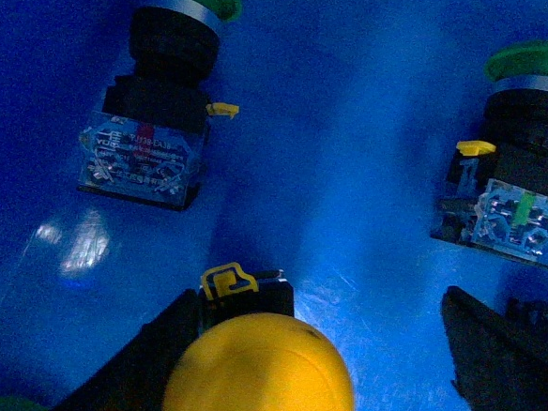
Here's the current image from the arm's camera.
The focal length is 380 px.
**Question:** Depth estimate for the spot at pixel (332, 337), please. In meters, please.
**Answer:** 0.146 metres.

**Question:** What's the camera depth reading for the spot at pixel (133, 205)? In meters, please.
**Answer:** 0.140 metres.

**Question:** Quick one: how much further out is the spot at pixel (449, 7) than the spot at pixel (151, 33)? In meters, please.
**Answer:** 0.054 metres.

**Question:** Q: distance between the spot at pixel (326, 126) and the spot at pixel (151, 33)? In meters, please.
**Answer:** 0.073 metres.

**Question:** depth from camera for the spot at pixel (472, 159)
In meters, please.
**Answer:** 0.136 metres.

**Question:** Any idea how far the spot at pixel (449, 7) is from the spot at pixel (472, 159)? In meters, please.
**Answer:** 0.080 metres.

**Question:** distance camera the spot at pixel (326, 126)
In meters, please.
**Answer:** 0.154 metres.

